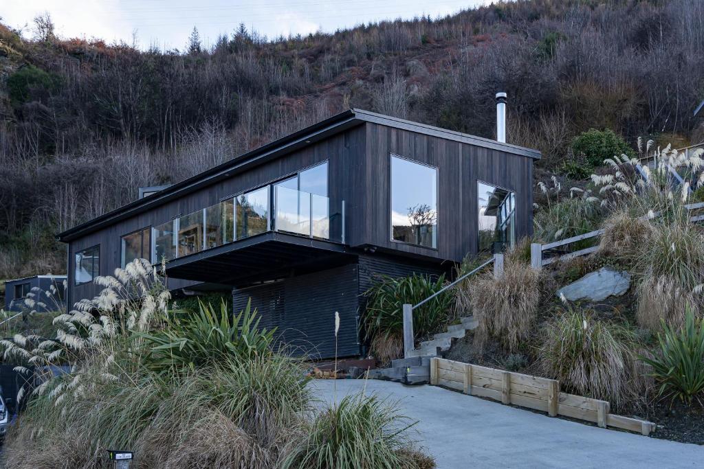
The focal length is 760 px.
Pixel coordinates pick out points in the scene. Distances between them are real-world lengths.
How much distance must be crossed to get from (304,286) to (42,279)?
1746cm

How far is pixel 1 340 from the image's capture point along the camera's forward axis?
35.0 feet

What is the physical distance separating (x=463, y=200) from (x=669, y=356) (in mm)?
8610

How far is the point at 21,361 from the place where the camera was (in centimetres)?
1371

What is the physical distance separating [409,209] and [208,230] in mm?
4450

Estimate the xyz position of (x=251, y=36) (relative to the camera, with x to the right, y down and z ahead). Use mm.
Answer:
(-8649, -17120, 66125)

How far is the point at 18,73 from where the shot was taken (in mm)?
51312

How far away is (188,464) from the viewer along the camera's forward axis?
729cm

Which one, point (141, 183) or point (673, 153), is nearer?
point (673, 153)

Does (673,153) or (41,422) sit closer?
(41,422)

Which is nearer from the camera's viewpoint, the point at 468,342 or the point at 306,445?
the point at 306,445

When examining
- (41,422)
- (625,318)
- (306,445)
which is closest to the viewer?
(306,445)

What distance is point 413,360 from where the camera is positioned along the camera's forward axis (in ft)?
44.2

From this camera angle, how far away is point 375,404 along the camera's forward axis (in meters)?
7.62

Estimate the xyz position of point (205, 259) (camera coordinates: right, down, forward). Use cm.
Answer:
(-319, 56, 1672)

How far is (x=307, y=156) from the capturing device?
57.6 ft

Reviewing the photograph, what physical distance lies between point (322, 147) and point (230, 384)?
998cm

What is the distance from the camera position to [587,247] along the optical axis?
15.2 m

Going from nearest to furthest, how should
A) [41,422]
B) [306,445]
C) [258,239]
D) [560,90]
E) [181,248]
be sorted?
[306,445] → [41,422] → [258,239] → [181,248] → [560,90]

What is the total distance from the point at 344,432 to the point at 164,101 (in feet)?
141

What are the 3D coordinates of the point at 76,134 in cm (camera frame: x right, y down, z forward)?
(-1666, -603, 4628)

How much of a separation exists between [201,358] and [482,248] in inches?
431

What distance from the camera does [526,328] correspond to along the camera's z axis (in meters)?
12.5
